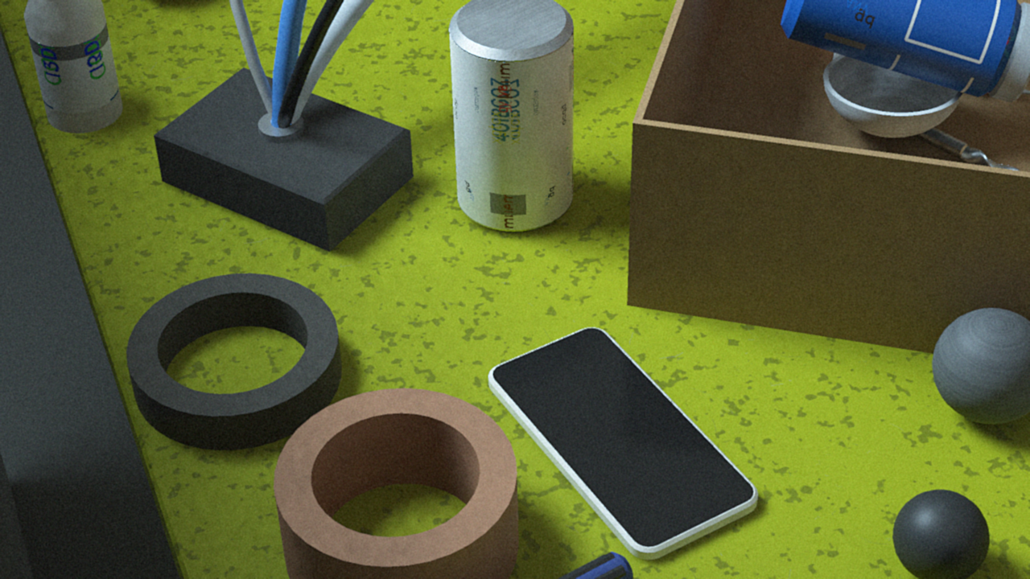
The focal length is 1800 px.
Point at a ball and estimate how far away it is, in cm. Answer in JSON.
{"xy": [941, 535], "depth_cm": 79.1}
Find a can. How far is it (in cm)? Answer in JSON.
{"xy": [513, 112], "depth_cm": 95.5}
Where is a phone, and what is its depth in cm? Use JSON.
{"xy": [623, 443], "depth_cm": 87.7}
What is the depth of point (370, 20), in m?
1.183
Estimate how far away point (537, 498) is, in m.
0.862
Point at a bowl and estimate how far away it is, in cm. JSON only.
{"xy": [886, 99], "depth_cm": 107.7}
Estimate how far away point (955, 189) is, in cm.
86.4
